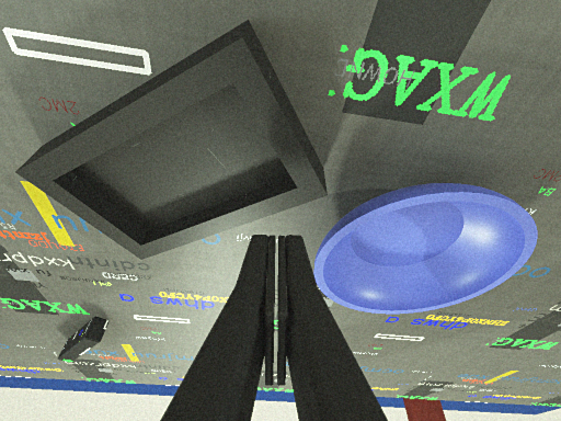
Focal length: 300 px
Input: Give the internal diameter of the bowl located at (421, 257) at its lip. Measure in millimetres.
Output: 79
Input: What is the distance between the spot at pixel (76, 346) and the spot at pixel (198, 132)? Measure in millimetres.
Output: 212
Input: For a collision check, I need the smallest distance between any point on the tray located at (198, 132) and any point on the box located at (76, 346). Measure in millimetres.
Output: 118
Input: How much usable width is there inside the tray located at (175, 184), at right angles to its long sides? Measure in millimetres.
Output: 41
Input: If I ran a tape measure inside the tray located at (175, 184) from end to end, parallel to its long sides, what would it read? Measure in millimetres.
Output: 75
